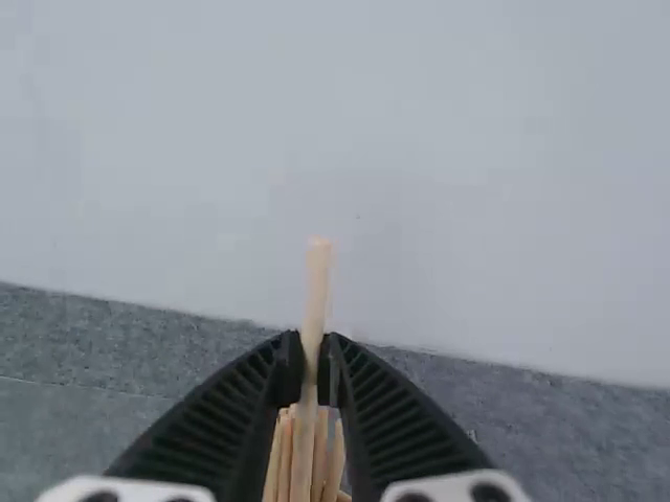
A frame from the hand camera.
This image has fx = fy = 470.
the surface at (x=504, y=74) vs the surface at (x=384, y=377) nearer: the surface at (x=384, y=377)
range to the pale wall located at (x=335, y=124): 31.5 centimeters
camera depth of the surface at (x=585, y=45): 29.2 centimeters
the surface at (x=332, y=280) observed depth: 39.9 centimeters
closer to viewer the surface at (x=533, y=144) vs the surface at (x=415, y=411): the surface at (x=415, y=411)
